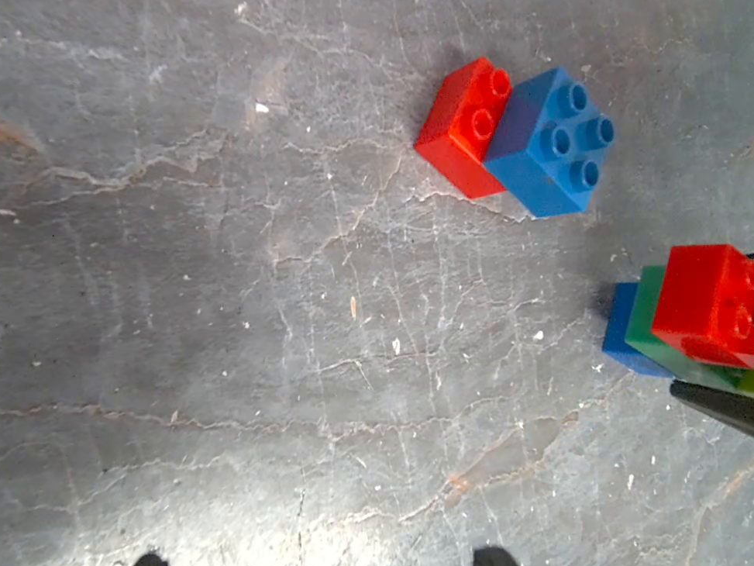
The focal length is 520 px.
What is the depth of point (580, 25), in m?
0.228
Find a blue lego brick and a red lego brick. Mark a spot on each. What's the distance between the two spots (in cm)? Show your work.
Blue lego brick: at (552, 139), depth: about 15.8 cm
Red lego brick: at (717, 295), depth: about 17.1 cm
Difference across the image: about 7.5 cm
Depth difference = 17.1 - 15.8 = 1.3 cm
Distance = sqrt(difference across the image^2 + depth difference^2) = sqrt(7.5^2 + 1.3^2) = 7.6 cm
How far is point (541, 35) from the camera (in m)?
0.217
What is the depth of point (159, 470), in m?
0.145
